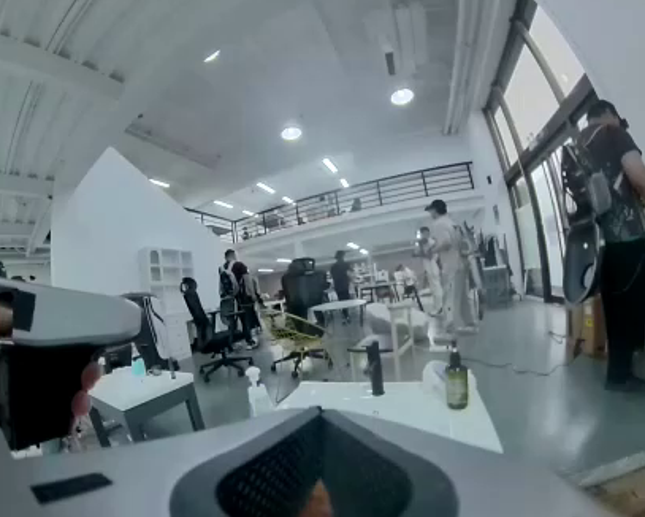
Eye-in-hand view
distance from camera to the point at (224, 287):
3.38m
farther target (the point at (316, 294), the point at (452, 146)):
the point at (452, 146)
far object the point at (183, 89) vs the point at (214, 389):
the point at (183, 89)
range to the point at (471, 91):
4.17m
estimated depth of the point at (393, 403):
0.58m
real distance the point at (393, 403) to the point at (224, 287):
3.25m
